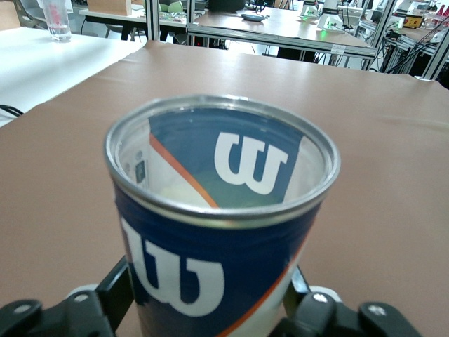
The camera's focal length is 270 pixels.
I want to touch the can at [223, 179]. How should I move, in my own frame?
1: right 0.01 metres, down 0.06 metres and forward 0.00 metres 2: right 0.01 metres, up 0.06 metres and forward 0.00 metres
2
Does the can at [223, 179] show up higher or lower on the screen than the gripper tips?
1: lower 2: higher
2
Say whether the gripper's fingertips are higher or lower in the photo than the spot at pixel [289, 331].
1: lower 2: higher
2
